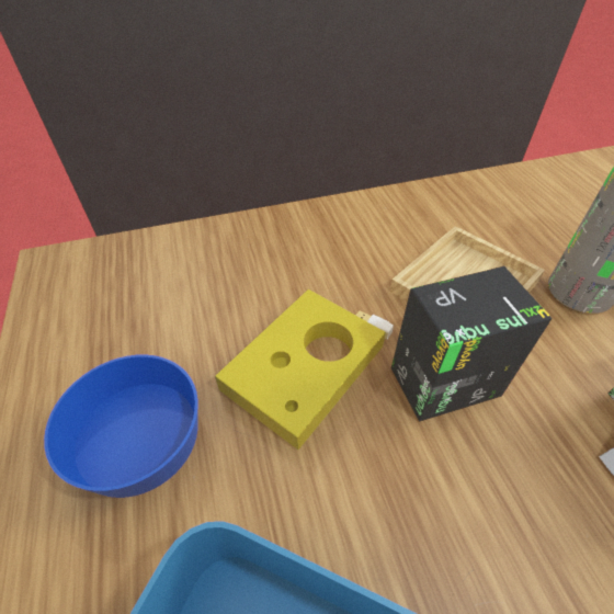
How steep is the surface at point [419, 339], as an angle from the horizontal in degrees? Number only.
90
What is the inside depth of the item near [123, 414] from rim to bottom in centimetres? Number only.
2.7
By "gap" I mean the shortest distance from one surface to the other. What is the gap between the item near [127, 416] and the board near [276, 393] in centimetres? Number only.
1.7
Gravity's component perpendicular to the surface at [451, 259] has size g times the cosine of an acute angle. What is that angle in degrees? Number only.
0
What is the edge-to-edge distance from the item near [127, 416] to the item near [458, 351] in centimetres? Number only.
14.1
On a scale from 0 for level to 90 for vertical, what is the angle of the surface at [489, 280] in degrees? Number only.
0
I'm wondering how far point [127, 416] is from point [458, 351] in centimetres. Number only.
22.5
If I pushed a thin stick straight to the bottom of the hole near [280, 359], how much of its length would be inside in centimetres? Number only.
0.8
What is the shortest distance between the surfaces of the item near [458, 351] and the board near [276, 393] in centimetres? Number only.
1.6
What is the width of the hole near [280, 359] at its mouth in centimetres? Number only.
1.5
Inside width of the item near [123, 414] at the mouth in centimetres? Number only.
8.9
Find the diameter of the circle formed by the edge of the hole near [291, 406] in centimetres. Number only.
0.9
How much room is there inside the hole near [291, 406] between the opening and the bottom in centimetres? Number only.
0.7
